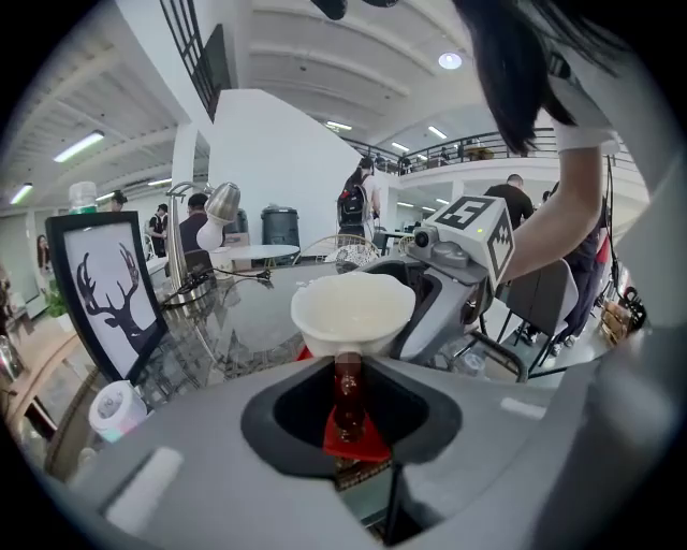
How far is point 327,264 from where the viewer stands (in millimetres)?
633

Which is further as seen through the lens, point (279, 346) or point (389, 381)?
point (279, 346)

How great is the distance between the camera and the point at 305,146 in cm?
263.6

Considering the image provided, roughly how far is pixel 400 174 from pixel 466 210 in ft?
19.641

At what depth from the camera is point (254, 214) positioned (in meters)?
2.567

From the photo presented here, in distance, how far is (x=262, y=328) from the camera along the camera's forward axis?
25.1 centimetres

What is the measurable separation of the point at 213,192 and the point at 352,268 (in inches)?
18.97

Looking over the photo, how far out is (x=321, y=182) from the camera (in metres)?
2.974

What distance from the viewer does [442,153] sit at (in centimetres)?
359.4

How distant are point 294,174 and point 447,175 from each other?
3861mm

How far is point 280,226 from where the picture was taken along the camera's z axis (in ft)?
7.698

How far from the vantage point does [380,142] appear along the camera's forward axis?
4.202 meters

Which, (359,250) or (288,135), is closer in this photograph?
(359,250)

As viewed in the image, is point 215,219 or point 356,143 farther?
point 356,143

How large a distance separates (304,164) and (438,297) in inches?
138.16

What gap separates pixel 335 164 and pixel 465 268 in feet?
12.156

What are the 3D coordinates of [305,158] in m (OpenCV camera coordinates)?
(-0.766, -2.295, 2.705)

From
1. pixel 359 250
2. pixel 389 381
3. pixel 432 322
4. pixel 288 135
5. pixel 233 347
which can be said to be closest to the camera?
pixel 389 381

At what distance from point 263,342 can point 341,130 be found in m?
5.760

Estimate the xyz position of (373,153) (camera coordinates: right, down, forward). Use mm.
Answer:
(882, -3851, 4315)

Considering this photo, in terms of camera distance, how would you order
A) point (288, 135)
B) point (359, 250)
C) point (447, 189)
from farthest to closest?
point (447, 189) → point (288, 135) → point (359, 250)

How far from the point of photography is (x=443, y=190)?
162.45 inches

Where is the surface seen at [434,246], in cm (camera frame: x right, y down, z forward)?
(9.3, -3.1, 15.5)
